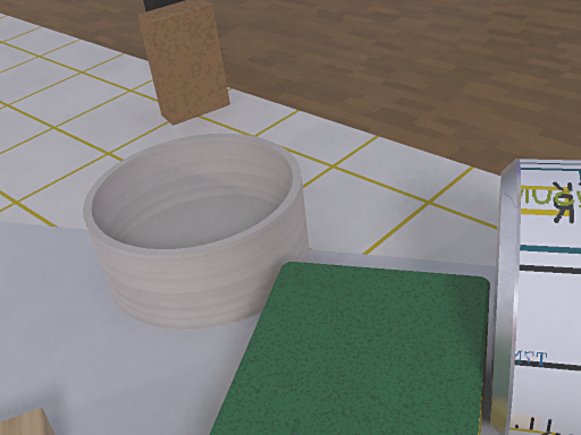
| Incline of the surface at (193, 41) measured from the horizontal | 90 deg |
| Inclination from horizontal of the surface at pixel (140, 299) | 89 deg |
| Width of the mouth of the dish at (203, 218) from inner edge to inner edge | 8.5 cm |
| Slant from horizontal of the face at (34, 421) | 0 deg |
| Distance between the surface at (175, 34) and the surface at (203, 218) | 12.9 cm |
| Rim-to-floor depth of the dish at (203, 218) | 3.3 cm |
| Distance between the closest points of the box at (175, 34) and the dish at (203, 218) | 9.4 cm |
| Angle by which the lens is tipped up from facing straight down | 55 deg |
